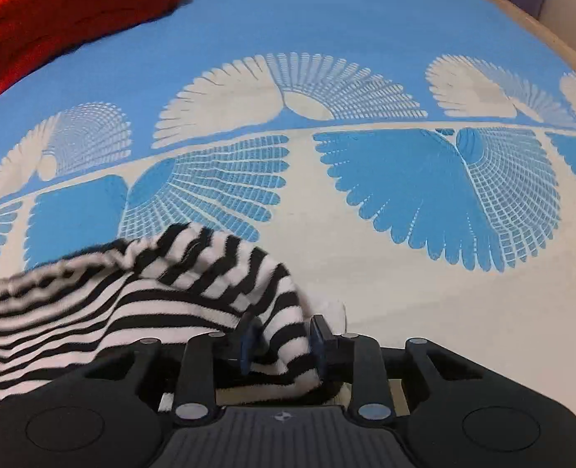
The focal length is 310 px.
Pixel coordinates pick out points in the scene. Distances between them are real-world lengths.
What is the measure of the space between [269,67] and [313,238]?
0.233m

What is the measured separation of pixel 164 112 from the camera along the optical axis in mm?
294

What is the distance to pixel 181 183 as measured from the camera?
0.787 feet

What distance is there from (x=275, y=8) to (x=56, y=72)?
438mm

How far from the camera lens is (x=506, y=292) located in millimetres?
177

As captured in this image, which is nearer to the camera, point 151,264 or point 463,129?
point 151,264

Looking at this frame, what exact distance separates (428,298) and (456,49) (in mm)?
414

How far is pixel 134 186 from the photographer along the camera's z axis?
0.798ft

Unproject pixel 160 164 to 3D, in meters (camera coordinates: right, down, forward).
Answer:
(-0.112, -0.062, 0.253)

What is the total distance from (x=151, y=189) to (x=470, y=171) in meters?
0.274

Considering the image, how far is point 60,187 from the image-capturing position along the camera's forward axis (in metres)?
0.253

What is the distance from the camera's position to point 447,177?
0.756ft

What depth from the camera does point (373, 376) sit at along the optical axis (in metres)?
0.070

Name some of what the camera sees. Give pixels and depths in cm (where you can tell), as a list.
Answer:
- cover (411, 302): 18.0 cm
- striped garment (120, 297)
- red cloth (59, 15)

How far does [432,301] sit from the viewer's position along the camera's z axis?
0.587 feet

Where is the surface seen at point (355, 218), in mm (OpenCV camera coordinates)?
(47, -11, 213)

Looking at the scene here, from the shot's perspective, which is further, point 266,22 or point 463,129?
point 266,22
